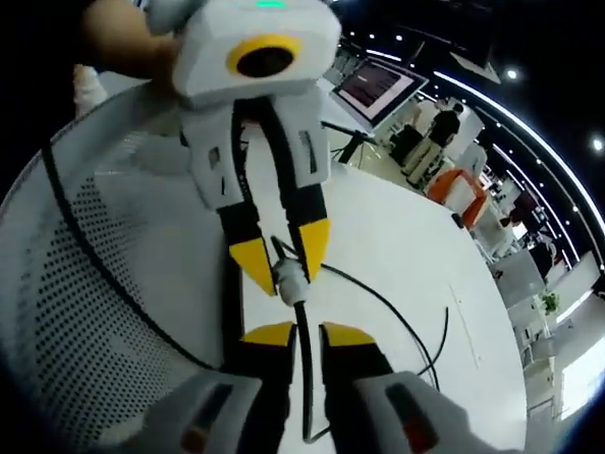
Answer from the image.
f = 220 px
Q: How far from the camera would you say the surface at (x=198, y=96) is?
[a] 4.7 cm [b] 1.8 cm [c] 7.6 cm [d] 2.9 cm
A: c
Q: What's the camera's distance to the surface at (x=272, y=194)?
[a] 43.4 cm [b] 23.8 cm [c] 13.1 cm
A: a
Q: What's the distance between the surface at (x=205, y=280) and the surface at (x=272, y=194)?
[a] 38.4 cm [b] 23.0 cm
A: b
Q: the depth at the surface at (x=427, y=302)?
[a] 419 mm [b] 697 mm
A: a
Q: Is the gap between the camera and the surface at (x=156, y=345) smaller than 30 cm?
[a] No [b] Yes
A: b
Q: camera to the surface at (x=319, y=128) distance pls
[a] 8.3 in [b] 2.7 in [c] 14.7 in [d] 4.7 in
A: d
